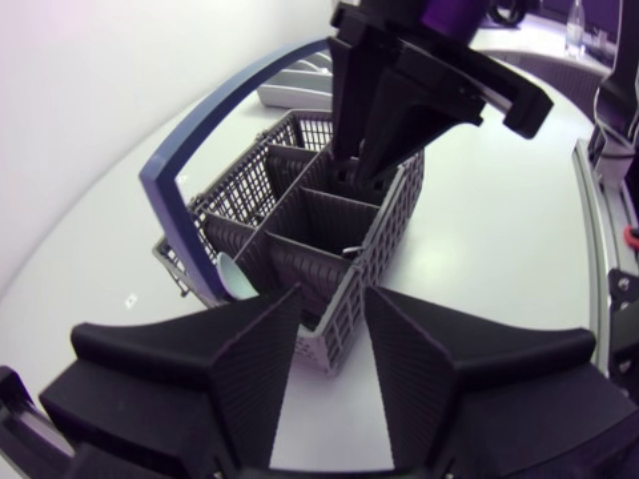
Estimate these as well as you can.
What's the depth to the point at x=412, y=225? Answer in a sentence.

In camera coordinates, the point at x=412, y=225 has a depth of 0.341 m.

What's the camera depth reading for the point at x=211, y=43? Tell me briefly.

The point at x=211, y=43 is at a depth of 0.683 m.

Camera-to-point at x=356, y=65 range? Answer in a sentence.

The camera sees the point at x=356, y=65 at a depth of 0.153 m.

